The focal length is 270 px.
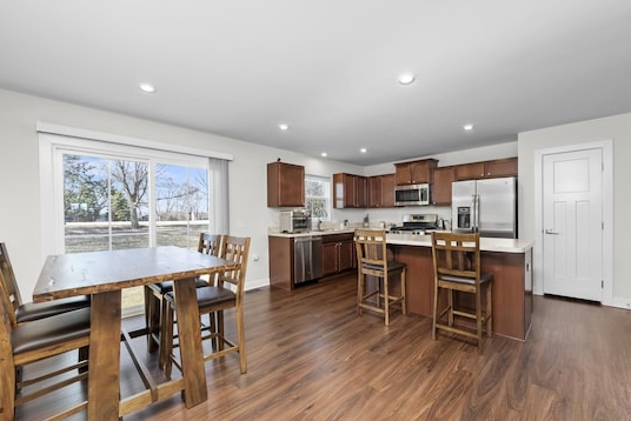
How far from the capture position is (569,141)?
3.52 metres

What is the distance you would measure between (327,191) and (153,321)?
4312 mm

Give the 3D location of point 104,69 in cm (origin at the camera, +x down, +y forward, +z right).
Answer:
(-119, 247, -176)

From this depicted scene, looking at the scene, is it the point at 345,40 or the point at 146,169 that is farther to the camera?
the point at 146,169

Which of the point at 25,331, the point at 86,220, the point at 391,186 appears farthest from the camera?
the point at 391,186

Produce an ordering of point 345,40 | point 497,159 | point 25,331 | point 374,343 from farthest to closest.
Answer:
point 497,159
point 374,343
point 345,40
point 25,331

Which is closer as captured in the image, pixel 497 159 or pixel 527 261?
pixel 527 261

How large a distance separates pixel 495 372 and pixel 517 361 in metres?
0.30

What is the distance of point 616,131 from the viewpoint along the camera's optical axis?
319 centimetres

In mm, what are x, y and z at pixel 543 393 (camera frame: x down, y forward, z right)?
(1243, 1685, 1556)

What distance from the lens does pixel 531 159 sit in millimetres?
3842

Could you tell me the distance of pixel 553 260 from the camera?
3646mm

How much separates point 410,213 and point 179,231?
181 inches

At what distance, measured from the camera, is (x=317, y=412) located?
1683 millimetres

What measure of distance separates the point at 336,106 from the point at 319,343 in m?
2.57

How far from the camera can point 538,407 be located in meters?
1.57

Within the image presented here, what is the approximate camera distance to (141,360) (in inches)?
95.8

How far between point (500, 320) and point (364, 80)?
107 inches

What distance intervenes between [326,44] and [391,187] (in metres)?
4.50

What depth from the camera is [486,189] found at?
161 inches

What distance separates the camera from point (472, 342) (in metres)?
2.43

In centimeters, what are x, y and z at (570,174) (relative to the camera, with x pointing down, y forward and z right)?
(-50, 353, 360)

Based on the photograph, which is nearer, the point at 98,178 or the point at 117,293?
the point at 117,293
